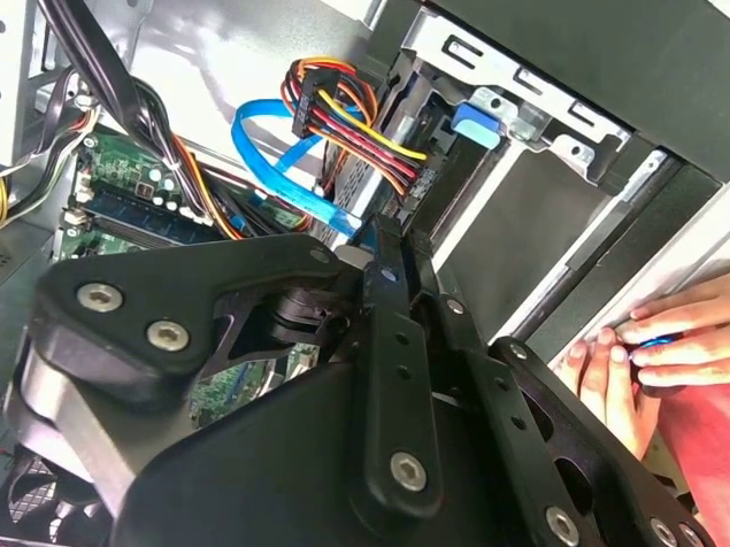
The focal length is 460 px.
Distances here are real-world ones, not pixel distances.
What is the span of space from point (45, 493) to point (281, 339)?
1.103 feet

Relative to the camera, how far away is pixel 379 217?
154mm

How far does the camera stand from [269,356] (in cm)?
11.4

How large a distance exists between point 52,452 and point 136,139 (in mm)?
192

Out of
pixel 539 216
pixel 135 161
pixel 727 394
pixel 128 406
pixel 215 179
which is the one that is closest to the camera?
pixel 128 406

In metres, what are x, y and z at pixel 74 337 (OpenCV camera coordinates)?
(-0.042, 0.009, 0.065)

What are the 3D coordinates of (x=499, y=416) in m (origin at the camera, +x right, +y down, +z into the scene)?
(0.025, 0.027, 0.084)

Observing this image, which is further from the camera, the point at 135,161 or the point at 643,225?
the point at 135,161

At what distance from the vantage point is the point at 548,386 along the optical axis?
4.40 inches

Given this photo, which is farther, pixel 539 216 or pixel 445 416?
pixel 539 216

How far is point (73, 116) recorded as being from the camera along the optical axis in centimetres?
25.6

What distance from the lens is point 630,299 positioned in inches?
16.44

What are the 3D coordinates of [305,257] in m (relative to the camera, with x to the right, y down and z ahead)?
(-0.015, -0.004, 0.111)

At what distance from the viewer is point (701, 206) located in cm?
16.0

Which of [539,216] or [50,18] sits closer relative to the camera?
[50,18]

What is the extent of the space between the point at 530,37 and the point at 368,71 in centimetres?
4.7

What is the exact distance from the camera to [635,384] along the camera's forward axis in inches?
17.13

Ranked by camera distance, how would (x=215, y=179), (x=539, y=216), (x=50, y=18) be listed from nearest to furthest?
(x=50, y=18) → (x=539, y=216) → (x=215, y=179)

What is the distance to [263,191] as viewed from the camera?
270 millimetres

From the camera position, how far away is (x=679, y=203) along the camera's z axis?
15.9cm

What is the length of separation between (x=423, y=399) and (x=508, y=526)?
0.023 metres

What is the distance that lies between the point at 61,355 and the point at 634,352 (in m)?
0.455
